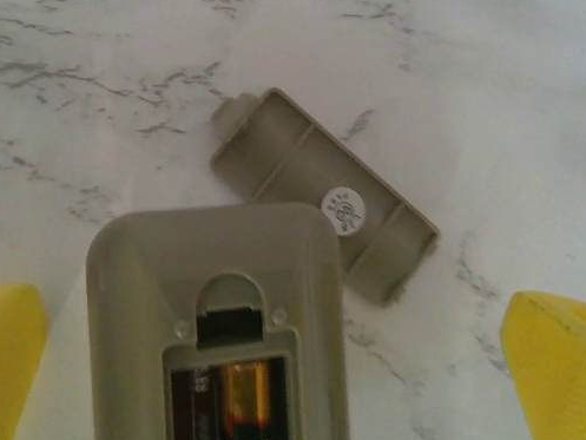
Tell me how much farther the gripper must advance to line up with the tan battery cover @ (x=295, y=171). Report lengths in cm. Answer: 2.5 cm
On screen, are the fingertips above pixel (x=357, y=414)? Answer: Yes
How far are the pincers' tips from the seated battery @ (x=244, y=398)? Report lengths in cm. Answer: 1.8 cm
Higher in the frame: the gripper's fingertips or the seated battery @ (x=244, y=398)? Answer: The gripper's fingertips
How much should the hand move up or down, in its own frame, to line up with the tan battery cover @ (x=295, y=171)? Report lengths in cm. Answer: Up 1.9 cm
